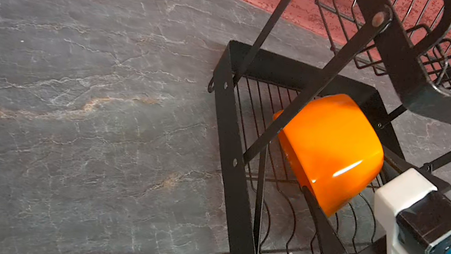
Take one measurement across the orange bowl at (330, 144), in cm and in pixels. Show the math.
Real size ≈ 8.6 cm
Edges: (297, 177), (368, 121)
Size in the image = √((368 - 297)² + (177 - 121)²) = 90 px
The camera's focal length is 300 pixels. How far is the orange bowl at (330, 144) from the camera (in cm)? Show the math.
Distance from the camera = focal length · real size / size in the image = 300 · 8.6 / 90 = 28.7 cm
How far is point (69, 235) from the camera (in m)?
0.259
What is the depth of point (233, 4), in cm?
52.4
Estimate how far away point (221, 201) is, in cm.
34.7
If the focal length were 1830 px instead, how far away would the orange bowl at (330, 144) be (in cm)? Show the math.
Distance from the camera = focal length · real size / size in the image = 1830 · 8.6 / 90 = 174.9 cm
